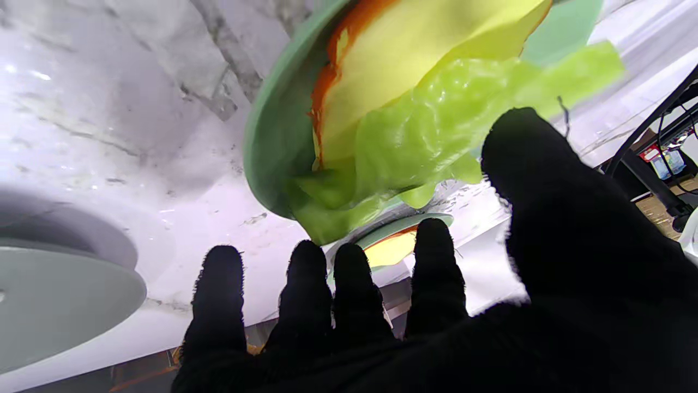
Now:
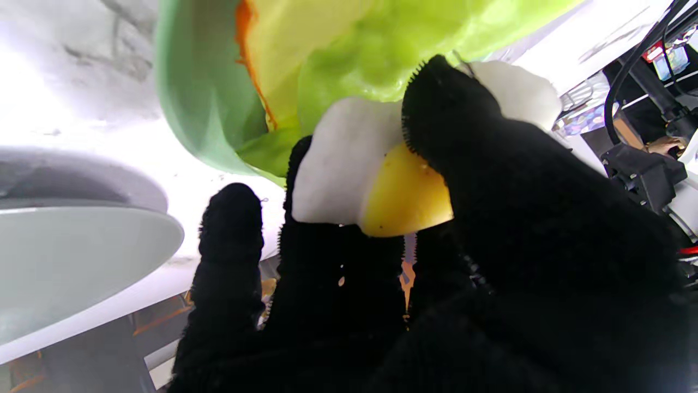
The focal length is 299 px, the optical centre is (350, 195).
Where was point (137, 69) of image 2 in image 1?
[225, 110]
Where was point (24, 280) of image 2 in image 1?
[46, 298]
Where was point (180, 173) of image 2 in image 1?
[221, 210]
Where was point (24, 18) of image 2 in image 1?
[162, 58]
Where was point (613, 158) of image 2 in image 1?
hidden
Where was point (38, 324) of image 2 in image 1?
[33, 354]
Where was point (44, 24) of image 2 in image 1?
[174, 65]
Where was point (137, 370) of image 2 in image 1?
out of view
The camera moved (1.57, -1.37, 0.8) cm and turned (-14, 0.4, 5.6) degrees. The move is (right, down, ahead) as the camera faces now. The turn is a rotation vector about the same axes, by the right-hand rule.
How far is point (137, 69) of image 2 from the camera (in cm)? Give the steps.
In image 1: (225, 110)
Lens distortion: small
Corrected for the turn = (225, 110) rotated by (14, -0.4, -5.6) degrees = (197, 38)
Shift in x = 197 − 137 = 60 px
Pixels from centre = 197 − 350 = -153 px
Depth = (focal length × move right − pixels from centre × move ahead) / shift = (299 × 1.57 − (-153) × 0.8) / 60 = (469.43 − (-122.4)) / 60 = 591.83 / 60 = 9.9 cm
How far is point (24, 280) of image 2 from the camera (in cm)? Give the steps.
In image 1: (46, 298)
Lens distortion: too large to triangulate
Depth by eye ≈ 14.9 cm
